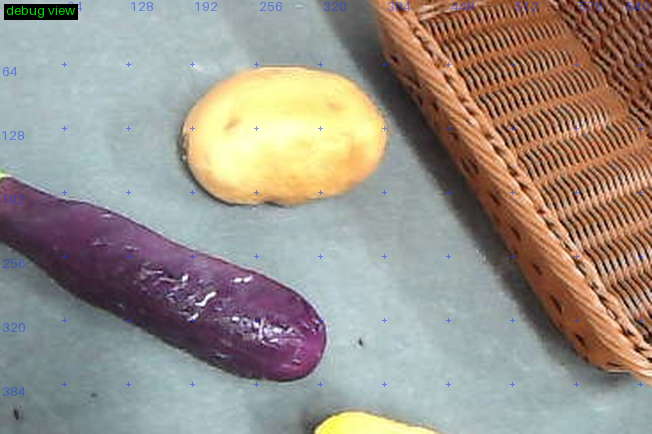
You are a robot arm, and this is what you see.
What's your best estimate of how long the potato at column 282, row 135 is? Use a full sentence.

At full length, the potato at column 282, row 135 measures close to 9.6 centimetres.

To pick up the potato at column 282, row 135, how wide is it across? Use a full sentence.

For the potato at column 282, row 135, the width is 6.4 centimetres.

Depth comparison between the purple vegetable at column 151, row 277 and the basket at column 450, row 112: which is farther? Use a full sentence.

Comparing the purple vegetable at column 151, row 277 with the basket at column 450, row 112, the object at greater depth is the basket.

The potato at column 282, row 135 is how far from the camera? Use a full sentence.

The estimated depth of the potato at column 282, row 135 from the camera is 35.6 centimetres.

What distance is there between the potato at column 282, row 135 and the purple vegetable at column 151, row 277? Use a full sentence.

From the potato at column 282, row 135 to the purple vegetable at column 151, row 277 it is 8.9 centimetres.

